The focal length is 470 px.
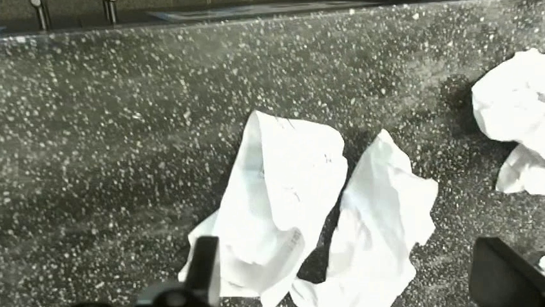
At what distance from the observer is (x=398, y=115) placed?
1.279 feet

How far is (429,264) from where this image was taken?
454mm

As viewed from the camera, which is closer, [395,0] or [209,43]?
[209,43]

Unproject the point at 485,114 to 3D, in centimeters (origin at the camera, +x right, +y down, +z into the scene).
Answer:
(16.8, -3.0, 38.2)

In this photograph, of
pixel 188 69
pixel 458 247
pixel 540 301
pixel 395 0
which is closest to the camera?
pixel 540 301

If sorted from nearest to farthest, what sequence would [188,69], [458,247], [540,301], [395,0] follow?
[540,301], [188,69], [395,0], [458,247]

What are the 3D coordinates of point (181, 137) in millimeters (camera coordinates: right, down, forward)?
(-64, -11, 328)

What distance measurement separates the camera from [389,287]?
1.242 feet

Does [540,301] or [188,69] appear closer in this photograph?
[540,301]

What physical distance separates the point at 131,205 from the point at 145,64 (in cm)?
9.8

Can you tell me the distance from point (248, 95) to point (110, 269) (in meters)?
0.161

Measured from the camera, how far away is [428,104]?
1.302 feet

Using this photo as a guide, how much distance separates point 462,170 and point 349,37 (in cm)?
17.3

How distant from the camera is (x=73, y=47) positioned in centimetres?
28.7

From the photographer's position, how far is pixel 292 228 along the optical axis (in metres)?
0.314

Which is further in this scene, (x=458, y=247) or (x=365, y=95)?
(x=458, y=247)

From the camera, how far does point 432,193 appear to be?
354mm

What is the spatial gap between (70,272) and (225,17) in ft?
0.682

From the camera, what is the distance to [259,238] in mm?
324

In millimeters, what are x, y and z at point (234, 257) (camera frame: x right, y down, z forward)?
(-27, 73, 330)

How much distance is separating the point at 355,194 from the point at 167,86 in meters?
0.165

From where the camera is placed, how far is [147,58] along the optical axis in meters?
0.305

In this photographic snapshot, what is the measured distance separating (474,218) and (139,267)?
0.315 meters
